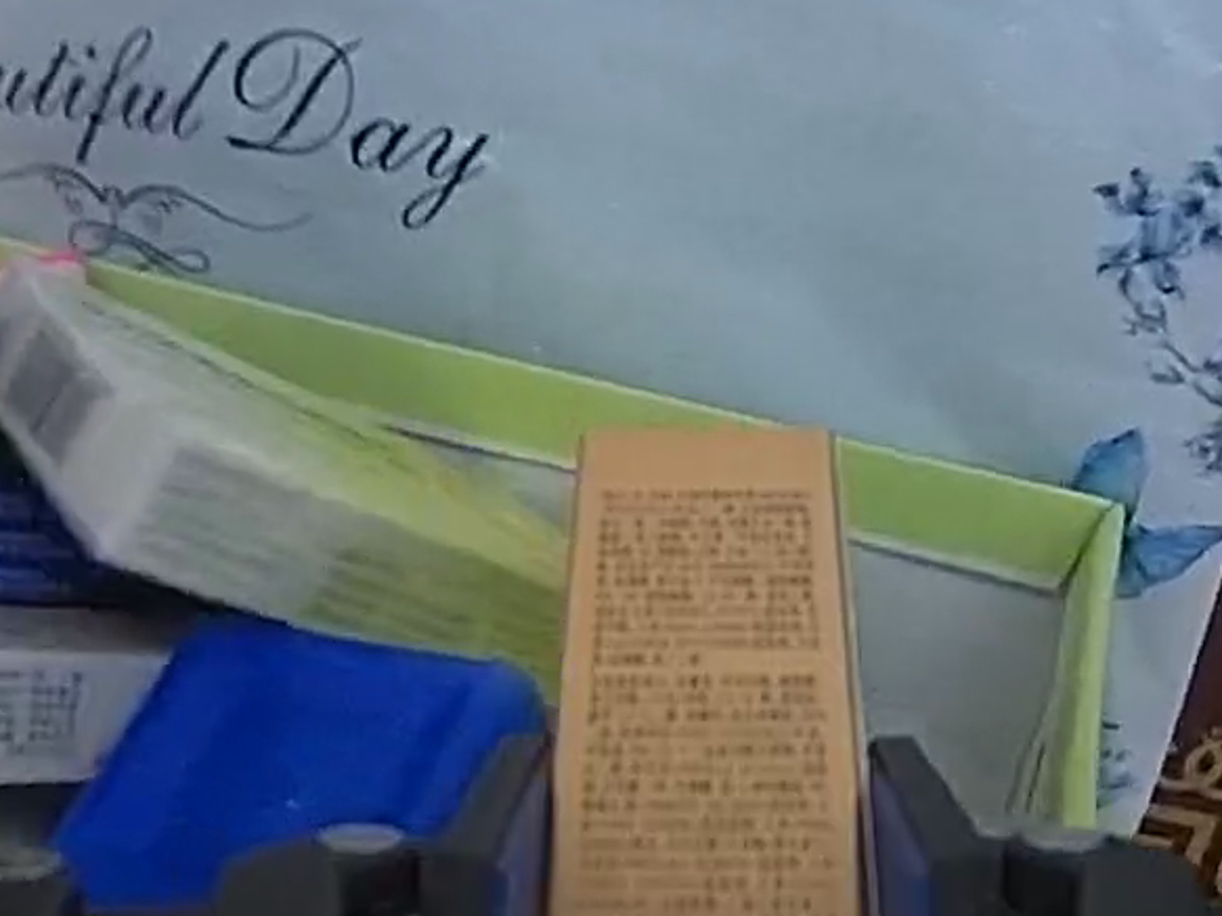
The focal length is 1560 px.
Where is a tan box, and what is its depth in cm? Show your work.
Pixel: (711, 829)
Edges: (554, 781), (862, 781)
Span in pixels = 862 − 554 = 308 px
Real span ≈ 2.7 cm
Depth = focal length × real span / span in pixels = 1560 × 2.7 / 308 = 13.7 cm
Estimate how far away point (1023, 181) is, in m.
0.268
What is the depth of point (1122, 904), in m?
0.091
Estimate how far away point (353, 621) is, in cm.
20.9
